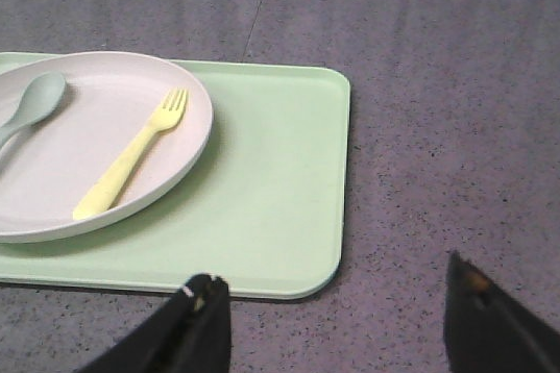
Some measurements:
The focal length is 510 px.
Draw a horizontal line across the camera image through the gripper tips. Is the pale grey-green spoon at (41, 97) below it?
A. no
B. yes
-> A
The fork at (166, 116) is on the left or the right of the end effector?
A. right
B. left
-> B
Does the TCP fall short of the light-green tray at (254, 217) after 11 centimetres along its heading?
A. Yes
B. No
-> A
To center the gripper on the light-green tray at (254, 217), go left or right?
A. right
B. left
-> B
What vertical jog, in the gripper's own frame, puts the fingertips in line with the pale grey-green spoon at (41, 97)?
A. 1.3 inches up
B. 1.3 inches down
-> B
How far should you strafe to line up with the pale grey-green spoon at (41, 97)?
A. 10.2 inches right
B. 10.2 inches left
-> B
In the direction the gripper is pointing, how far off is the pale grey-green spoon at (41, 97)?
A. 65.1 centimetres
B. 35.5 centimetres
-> B
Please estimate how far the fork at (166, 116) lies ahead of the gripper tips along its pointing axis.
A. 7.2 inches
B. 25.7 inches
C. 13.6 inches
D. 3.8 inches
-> C
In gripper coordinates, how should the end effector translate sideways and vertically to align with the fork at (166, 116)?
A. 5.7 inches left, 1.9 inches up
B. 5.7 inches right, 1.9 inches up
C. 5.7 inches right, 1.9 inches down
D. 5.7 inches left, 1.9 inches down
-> D
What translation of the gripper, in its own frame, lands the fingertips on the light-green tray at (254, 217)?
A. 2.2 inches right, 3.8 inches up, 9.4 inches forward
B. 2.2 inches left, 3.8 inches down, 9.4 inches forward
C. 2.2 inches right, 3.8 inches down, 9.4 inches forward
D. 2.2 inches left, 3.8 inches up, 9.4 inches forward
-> B
